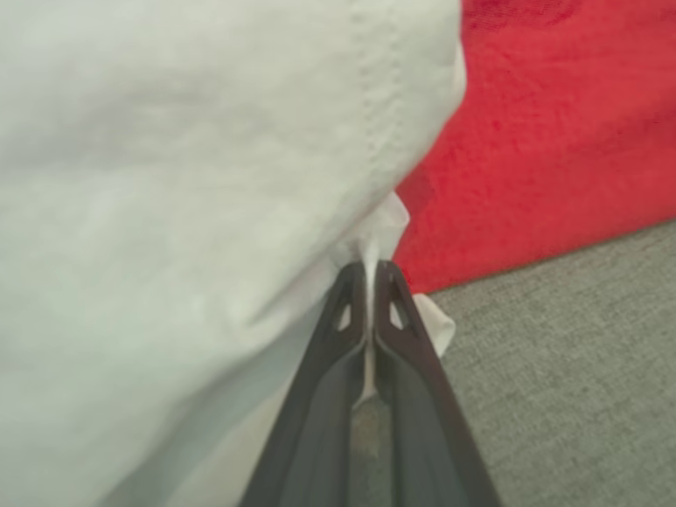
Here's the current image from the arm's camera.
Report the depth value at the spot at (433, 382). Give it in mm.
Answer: About 70 mm
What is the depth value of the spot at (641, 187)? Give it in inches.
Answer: About 4.3 in
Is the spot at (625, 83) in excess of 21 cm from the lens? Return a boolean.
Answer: False
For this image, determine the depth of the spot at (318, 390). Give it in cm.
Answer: About 7.0 cm
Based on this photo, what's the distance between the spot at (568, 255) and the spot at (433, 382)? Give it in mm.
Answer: About 62 mm
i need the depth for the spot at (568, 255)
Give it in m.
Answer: About 0.108 m
